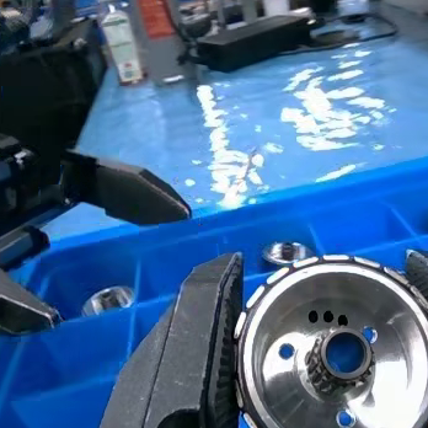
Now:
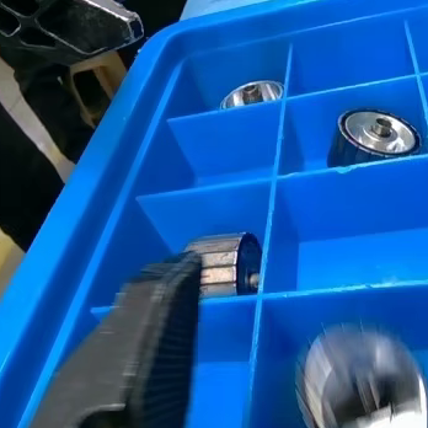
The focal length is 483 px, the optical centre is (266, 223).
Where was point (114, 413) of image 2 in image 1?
on the gripper
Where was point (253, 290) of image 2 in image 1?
out of view
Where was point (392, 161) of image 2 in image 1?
hidden
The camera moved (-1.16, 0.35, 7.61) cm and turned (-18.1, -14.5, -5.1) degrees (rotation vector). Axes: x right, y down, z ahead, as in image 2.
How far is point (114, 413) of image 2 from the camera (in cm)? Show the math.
In image 1: it moves with the camera, so can't triangulate
Depth ~ 5.9 cm
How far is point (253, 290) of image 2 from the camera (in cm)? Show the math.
In image 1: out of view, so can't triangulate
Depth ~ 16.3 cm
